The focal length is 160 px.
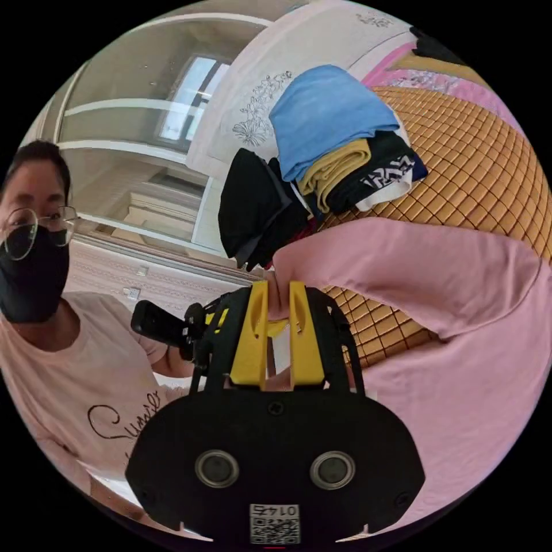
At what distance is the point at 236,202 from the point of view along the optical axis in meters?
0.358

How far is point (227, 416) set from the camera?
41mm

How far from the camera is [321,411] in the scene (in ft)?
0.140

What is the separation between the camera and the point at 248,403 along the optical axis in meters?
0.045

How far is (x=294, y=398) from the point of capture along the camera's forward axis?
0.155ft
